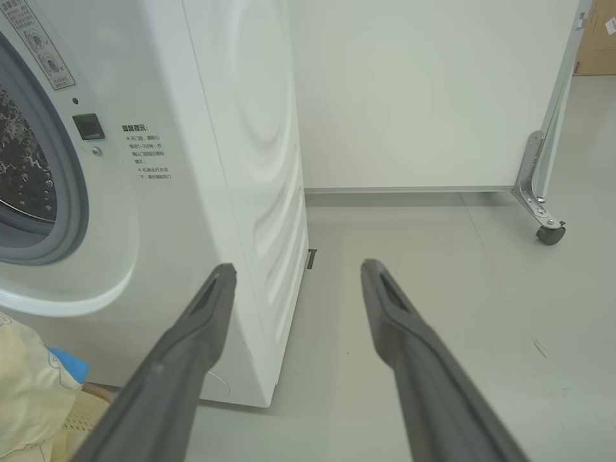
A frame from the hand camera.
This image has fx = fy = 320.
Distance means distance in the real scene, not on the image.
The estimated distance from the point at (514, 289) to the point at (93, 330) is 773mm.
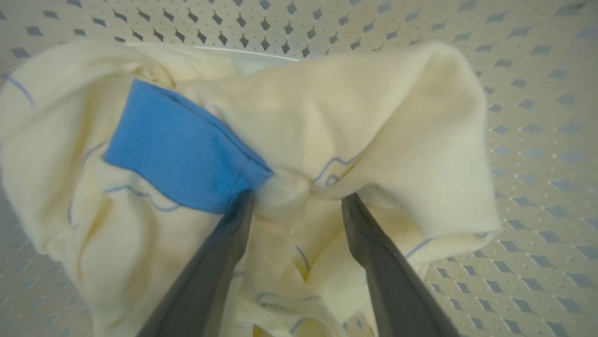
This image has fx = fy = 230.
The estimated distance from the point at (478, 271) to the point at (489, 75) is 160mm.
